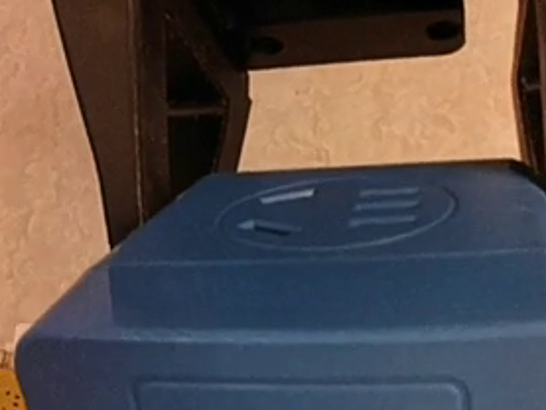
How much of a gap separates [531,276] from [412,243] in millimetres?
15

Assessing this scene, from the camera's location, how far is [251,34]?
5.82 inches

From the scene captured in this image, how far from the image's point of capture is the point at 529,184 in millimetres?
91

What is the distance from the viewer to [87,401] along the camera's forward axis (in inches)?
2.57

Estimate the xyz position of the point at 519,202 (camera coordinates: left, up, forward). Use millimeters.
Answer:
(-31, 0, 83)

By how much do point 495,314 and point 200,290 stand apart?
0.095 feet

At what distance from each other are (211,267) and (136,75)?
4.5 centimetres

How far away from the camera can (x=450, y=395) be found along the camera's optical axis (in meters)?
0.056

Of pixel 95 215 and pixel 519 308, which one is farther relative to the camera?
pixel 95 215

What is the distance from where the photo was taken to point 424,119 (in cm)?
56.6

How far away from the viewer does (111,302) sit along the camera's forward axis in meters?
0.069

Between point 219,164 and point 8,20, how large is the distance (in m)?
0.702

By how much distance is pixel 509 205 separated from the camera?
0.082 meters

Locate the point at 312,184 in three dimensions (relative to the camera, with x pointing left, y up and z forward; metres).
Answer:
(-0.006, 0.003, 0.098)

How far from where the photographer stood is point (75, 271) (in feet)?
1.934

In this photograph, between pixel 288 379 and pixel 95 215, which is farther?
pixel 95 215

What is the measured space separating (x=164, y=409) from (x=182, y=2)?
0.270ft

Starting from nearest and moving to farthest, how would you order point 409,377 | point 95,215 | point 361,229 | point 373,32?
point 409,377
point 361,229
point 373,32
point 95,215

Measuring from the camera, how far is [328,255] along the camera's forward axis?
7.4 cm

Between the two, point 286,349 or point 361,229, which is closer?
point 286,349

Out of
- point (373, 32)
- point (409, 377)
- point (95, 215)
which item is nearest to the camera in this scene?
point (409, 377)

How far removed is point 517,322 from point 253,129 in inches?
21.72

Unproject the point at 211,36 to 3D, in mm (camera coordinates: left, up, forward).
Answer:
(13, 33, 137)
